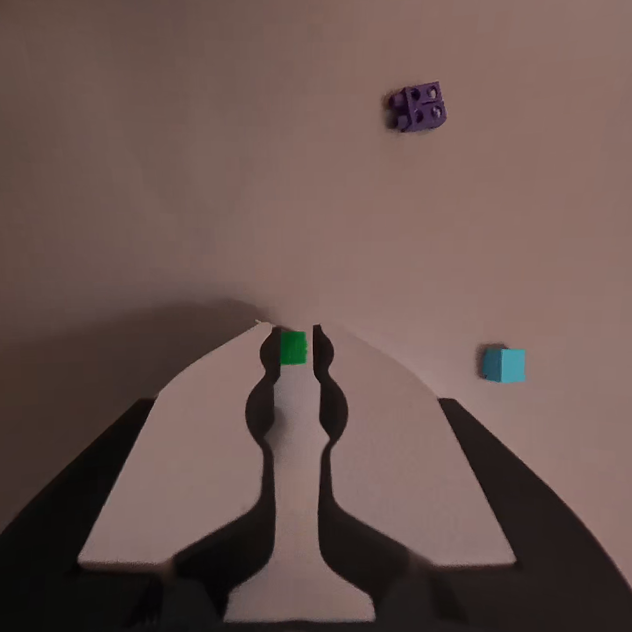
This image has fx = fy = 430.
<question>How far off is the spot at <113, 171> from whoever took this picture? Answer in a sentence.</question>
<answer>The distance between the camera and the spot at <113, 171> comes out to 15.0 centimetres.</answer>
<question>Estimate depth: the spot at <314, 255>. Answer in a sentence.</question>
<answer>Measured from the camera, the spot at <314, 255> is 17.4 centimetres away.</answer>
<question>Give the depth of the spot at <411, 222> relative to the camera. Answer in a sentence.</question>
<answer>Relative to the camera, the spot at <411, 222> sits at a depth of 18.9 centimetres.</answer>
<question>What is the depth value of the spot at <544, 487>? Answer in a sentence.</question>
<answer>The camera sees the spot at <544, 487> at a depth of 7.5 centimetres.</answer>
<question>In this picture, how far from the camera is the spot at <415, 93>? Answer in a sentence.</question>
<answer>The distance between the camera and the spot at <415, 93> comes out to 18.5 centimetres.</answer>
